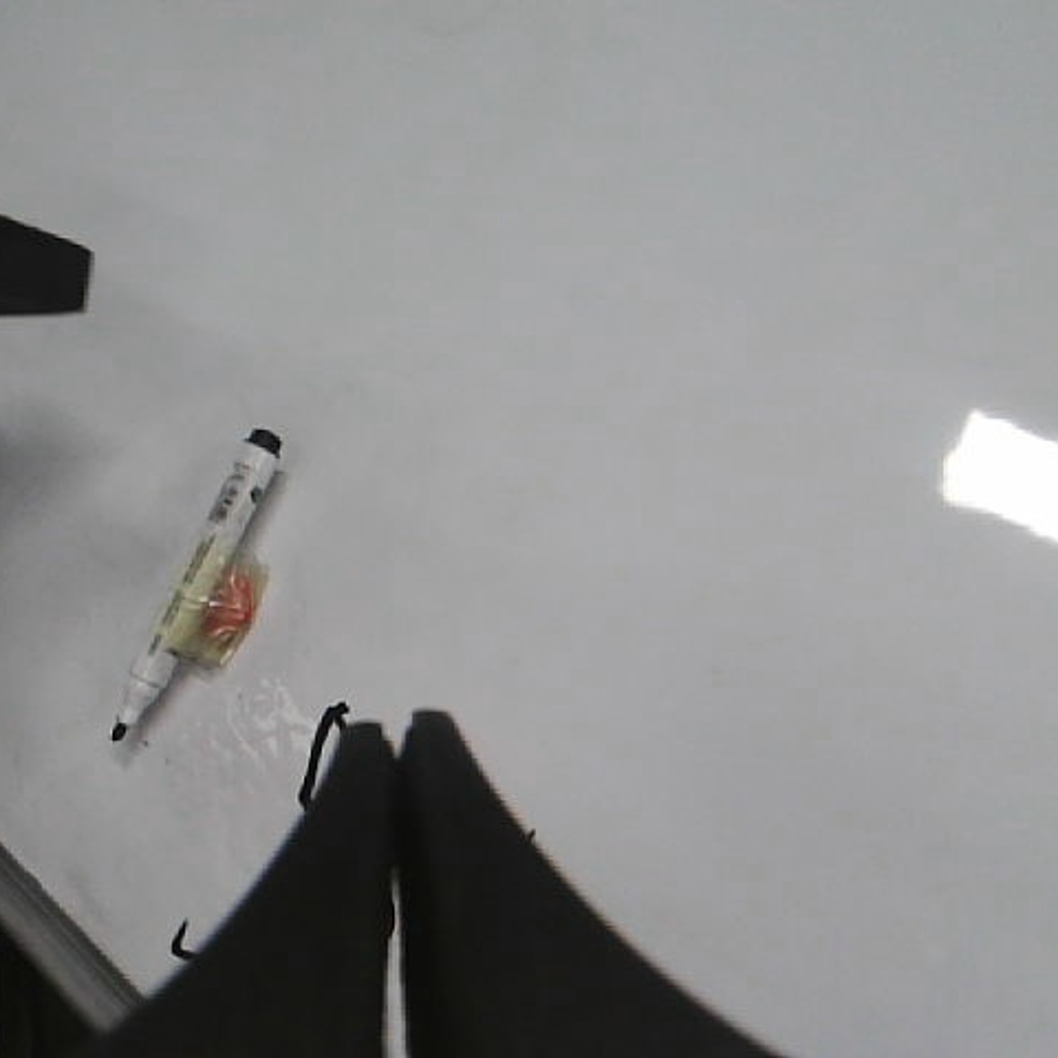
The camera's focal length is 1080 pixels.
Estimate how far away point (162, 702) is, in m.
0.434
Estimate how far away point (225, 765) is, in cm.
41.3
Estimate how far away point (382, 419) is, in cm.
44.1
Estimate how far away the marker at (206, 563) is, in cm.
41.7
